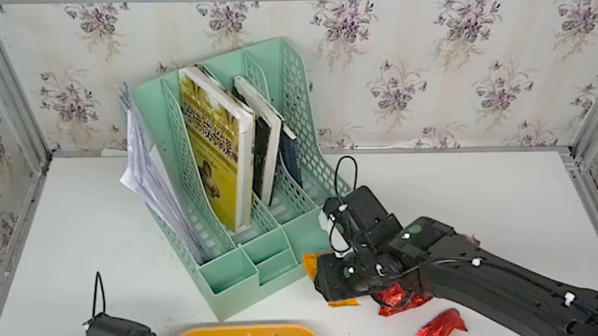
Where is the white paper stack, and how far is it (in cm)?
(142, 173), 79.6 cm
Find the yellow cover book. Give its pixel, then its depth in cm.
(222, 129), 94.6 cm
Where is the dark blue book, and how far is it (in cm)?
(291, 159), 105.8 cm
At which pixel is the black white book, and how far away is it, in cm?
(266, 122), 98.3 cm
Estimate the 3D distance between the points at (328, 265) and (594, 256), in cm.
60.6
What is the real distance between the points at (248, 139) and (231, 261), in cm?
21.0
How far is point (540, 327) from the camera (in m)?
0.517
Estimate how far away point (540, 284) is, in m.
0.541
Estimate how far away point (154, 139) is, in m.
1.040
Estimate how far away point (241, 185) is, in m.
0.996
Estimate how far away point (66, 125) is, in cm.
121.2
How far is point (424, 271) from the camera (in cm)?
61.0
